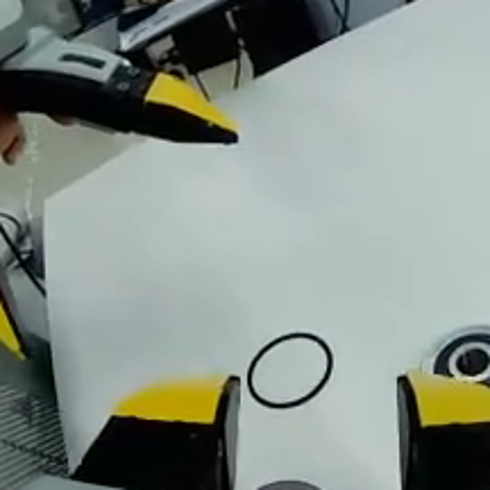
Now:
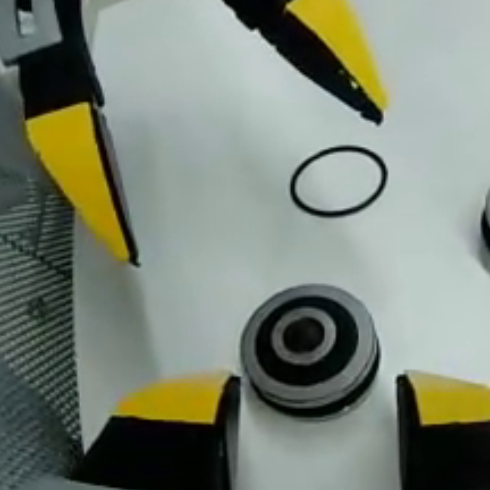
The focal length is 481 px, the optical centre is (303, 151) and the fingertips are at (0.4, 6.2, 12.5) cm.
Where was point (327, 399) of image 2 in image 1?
out of view
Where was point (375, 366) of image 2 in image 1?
out of view
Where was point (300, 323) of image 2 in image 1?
out of view
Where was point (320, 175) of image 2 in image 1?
[273, 368]
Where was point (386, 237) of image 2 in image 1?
[340, 416]
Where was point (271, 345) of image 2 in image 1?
out of view
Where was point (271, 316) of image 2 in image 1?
out of view
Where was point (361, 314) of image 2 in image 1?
out of view
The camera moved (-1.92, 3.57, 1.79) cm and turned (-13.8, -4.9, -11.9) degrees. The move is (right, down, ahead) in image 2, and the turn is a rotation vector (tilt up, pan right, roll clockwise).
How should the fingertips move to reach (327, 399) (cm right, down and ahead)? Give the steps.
Same point in image 1: out of view, so can't triangulate
Estimated depth ≈ 12.1 cm
Right of the camera ≈ 0.7 cm
Down from the camera ≈ 6.9 cm
From the fingertips = (right, down, depth) - fingertips = (0.7, 6.9, 12.1) - (0.4, 6.2, 12.5) = (0.3, 0.7, -0.4) cm
If I closed now, would that point be between the fingertips? yes
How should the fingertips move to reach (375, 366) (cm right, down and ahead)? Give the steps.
Same point in image 1: out of view, so can't triangulate
Estimated depth ≈ 13.4 cm
Right of the camera ≈ 2.2 cm
Down from the camera ≈ 6.5 cm
From the fingertips = (right, down, depth) - fingertips = (2.2, 6.5, 13.4) - (0.4, 6.2, 12.5) = (1.8, 0.3, 0.9) cm
If I closed now, would that point be between the fingertips? maybe
